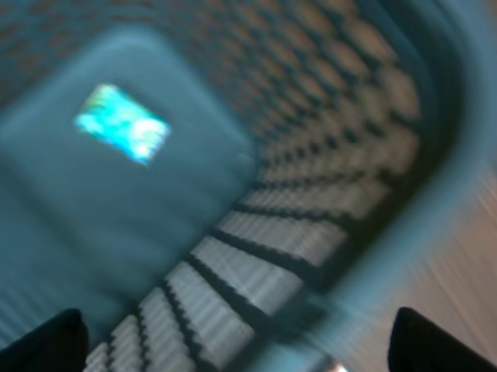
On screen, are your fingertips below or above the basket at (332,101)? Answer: below
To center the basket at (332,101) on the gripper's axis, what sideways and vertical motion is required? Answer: right by 80 mm, then up by 23 mm
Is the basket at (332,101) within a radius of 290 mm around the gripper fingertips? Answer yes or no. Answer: yes
